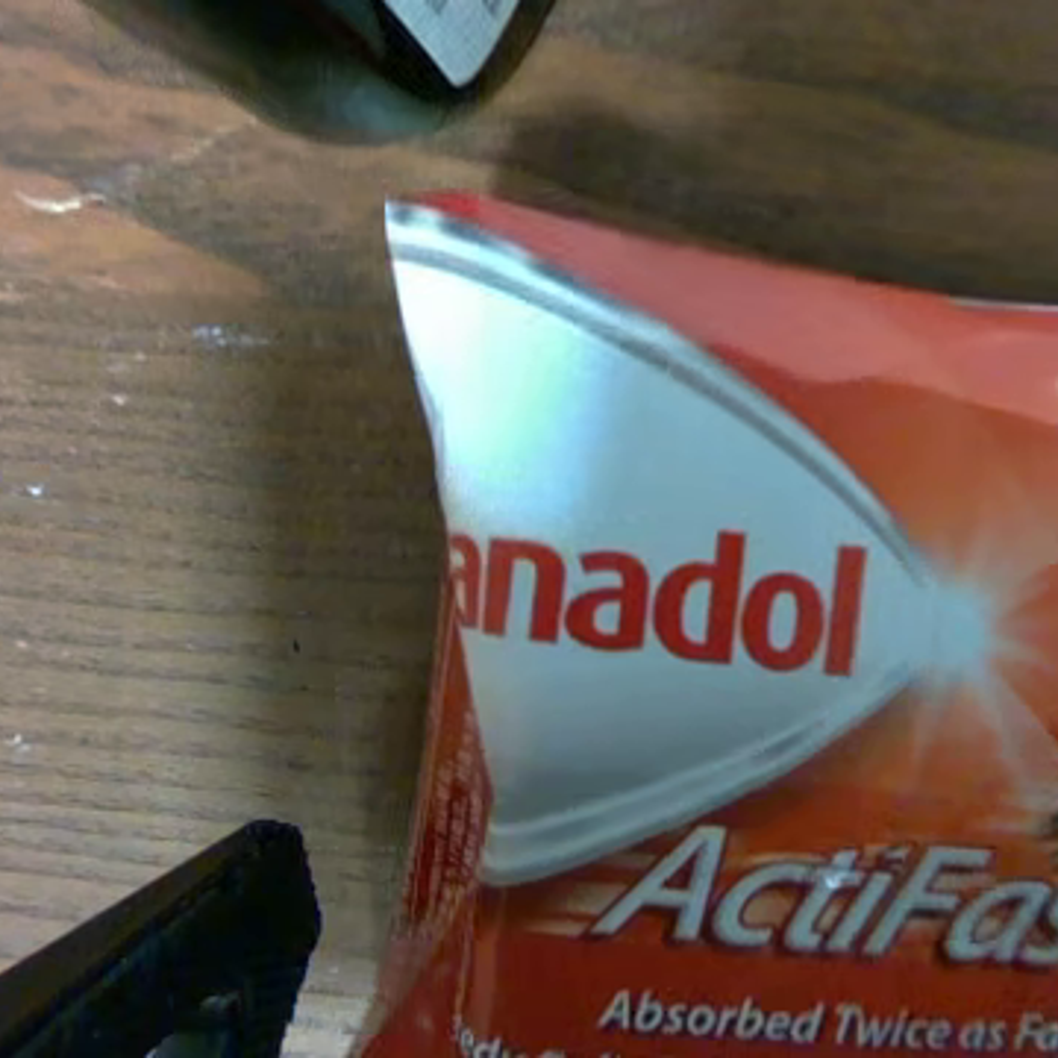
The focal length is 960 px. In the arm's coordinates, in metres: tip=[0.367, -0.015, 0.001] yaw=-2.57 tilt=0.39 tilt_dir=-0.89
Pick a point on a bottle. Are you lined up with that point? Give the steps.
Bottle: at (357, 72)
Going straight down, the gripper lands at: (664, 867)
Offset right in the picture ≈ -0.033 m
Offset up in the picture ≈ 0.082 m
Picture right, in the arm's axes = (cos(yaw), sin(yaw)) = (cos(-2.57), sin(-2.57)) = (-0.841, -0.541)
Picture up, in the arm's axes = (-sin(yaw), cos(yaw)) = (0.541, -0.841)
Move = offset right × picture right + offset up × picture up = -0.033 × (-0.841, -0.541) + 0.082 × (0.541, -0.841) = (0.072, -0.051) m
New position = tip + move = (0.367, -0.015) + (0.072, -0.051) = (0.439, -0.066) m
Length of the move = √(0.072² + (-0.051)²) = 0.088 m
Lined up (within 0.02 m)? 0.088 ≥ 0.02, so no
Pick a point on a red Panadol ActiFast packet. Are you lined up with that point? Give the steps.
Red Panadol ActiFast packet: at (859, 512)
Going straight down, the gripper lands at: (664, 867)
Offset right in the picture ≈ 0.015 m
Offset up in the picture ≈ 0.037 m
Picture right, in the arm's axes = (cos(yaw), sin(yaw)) = (cos(-2.57), sin(-2.57)) = (-0.841, -0.541)
Picture up, in the arm's axes = (-sin(yaw), cos(yaw)) = (0.541, -0.841)
Move = offset right × picture right + offset up × picture up = 0.015 × (-0.841, -0.541) + 0.037 × (0.541, -0.841) = (0.007, -0.039) m
New position = tip + move = (0.367, -0.015) + (0.007, -0.039) = (0.374, -0.054) m
Length of the move = √(0.007² + (-0.039)²) = 0.040 m
Lined up (within 0.02 m)? 0.040 ≥ 0.02, so no
